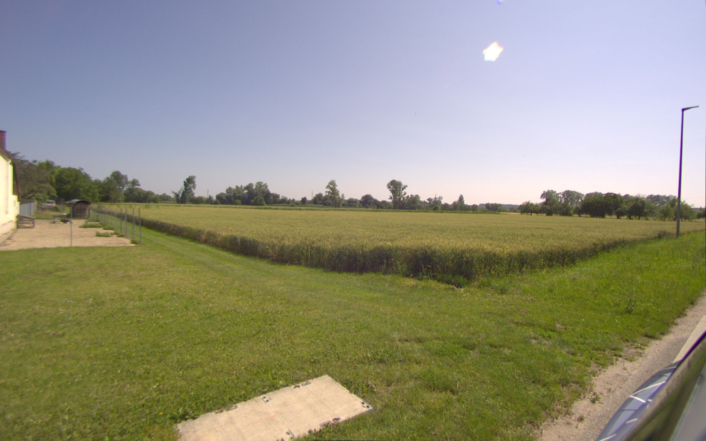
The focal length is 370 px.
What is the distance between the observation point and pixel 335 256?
11.2 metres

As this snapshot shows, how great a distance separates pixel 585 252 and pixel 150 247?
17.3 m

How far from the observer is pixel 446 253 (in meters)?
8.46

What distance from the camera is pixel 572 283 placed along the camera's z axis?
23.4 ft

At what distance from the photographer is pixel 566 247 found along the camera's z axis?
10621 millimetres

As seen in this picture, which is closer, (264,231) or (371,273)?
(371,273)

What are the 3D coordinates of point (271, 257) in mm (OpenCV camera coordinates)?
(-2991, 1544, 14186)

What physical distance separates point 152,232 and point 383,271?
23.8 meters

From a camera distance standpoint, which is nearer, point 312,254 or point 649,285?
point 649,285

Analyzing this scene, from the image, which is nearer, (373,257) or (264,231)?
(373,257)

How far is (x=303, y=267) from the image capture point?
11.8 metres

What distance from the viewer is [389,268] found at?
30.9ft

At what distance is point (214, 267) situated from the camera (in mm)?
11528

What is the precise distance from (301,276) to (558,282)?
20.5ft

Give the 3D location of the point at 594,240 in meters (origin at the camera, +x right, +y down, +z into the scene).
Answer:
(8.53, 0.79, 12.66)

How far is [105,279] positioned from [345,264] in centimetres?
611

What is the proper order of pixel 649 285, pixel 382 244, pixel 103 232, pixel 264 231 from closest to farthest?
pixel 649 285
pixel 382 244
pixel 264 231
pixel 103 232

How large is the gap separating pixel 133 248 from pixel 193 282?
9.71m

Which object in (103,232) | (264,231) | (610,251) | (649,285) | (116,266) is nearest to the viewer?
(649,285)

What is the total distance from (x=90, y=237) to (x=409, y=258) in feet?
69.7

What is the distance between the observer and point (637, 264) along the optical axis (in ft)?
31.6

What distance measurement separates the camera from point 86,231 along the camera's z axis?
26.0m

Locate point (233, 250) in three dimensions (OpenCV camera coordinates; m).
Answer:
(-5.35, 1.53, 17.04)
